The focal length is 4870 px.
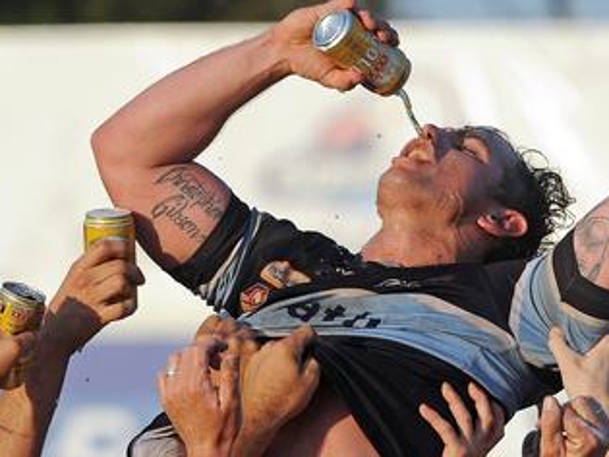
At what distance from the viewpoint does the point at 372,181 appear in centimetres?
2097

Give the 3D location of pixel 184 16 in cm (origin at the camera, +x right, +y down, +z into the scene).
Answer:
(-115, -204, 4692)

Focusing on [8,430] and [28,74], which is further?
[28,74]

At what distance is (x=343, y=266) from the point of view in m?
10.6

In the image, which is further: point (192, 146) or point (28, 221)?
point (28, 221)

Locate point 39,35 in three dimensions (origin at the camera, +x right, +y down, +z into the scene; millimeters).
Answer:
(-1221, -887, 22468)

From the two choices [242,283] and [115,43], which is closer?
[242,283]

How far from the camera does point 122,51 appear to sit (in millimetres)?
21604

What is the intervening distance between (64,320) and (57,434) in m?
11.0

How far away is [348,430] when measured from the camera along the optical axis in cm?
974

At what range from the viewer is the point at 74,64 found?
21591mm

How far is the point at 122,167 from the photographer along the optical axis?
10802 millimetres

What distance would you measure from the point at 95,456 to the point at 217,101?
10.4m

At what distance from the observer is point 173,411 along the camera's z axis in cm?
836

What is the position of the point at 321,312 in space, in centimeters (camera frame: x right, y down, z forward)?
(4, 17, 1013)

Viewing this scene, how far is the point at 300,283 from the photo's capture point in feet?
34.3

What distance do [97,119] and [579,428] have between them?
13.1 m

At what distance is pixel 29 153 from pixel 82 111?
12.6 inches

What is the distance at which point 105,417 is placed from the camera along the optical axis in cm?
2114

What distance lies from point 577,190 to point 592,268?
11270mm

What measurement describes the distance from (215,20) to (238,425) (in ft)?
127
